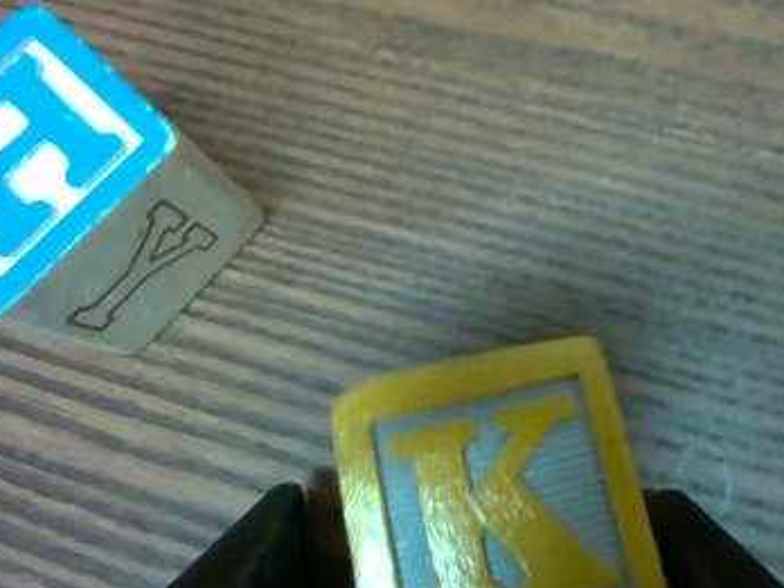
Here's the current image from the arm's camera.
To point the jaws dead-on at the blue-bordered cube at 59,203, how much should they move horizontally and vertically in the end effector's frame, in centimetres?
5.1 left, 4.2 up
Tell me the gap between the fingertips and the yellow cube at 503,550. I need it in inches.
0.9
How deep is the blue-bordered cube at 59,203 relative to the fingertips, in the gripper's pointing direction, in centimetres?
0.7
